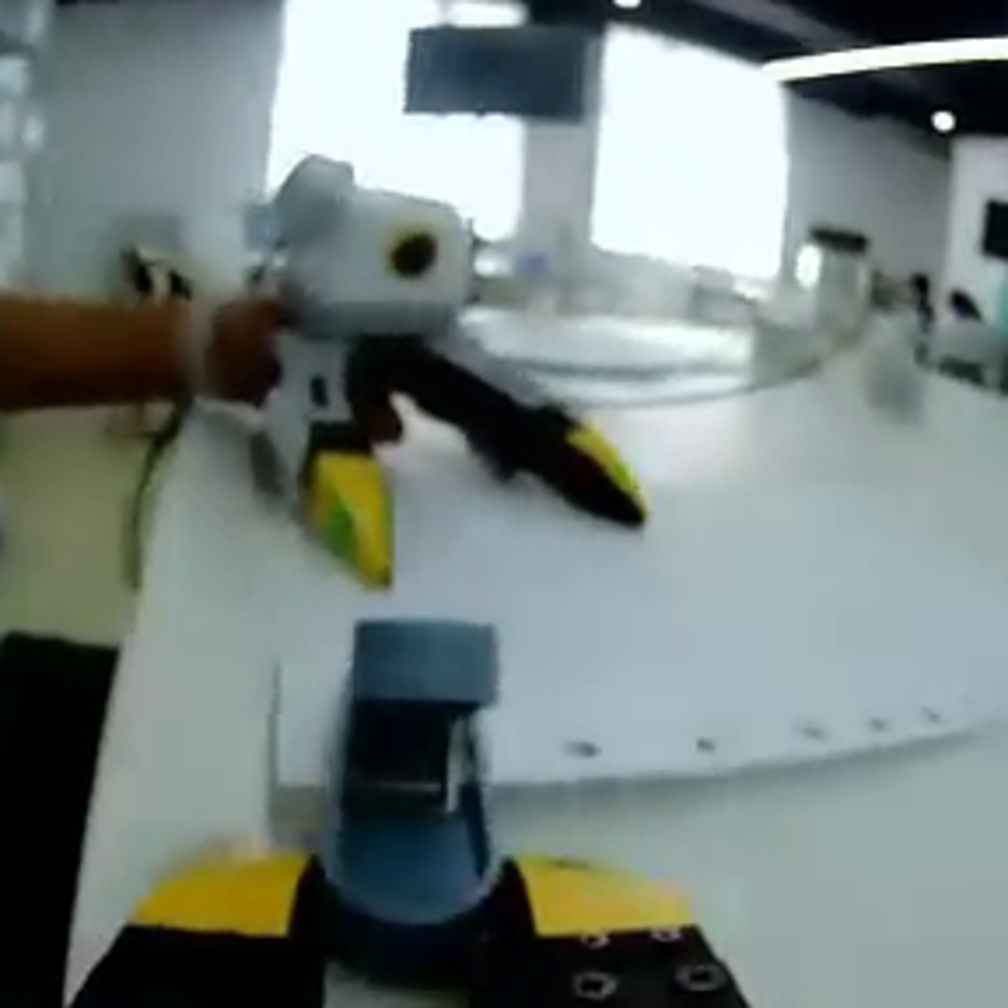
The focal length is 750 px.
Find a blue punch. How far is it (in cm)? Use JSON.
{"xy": [411, 869], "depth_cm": 10.3}
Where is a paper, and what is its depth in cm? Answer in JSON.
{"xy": [792, 624], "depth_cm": 21.8}
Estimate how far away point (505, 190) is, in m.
4.398
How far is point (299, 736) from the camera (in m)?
0.160
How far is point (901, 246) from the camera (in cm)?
478.6
